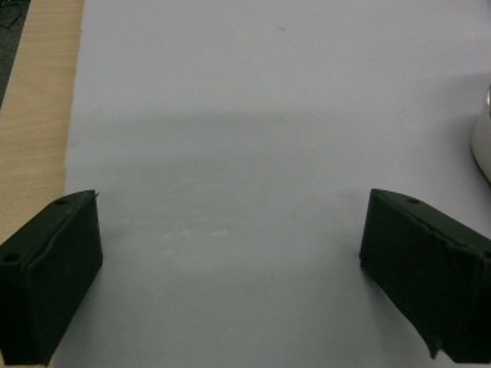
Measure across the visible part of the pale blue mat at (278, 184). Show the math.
Physical size: about 14.5 cm
Opposite edges: (66, 184), (485, 184)
Apparent size = 485 - 66 = 419 px
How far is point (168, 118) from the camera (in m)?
0.131
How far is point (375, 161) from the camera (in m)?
0.119
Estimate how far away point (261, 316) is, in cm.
9.5
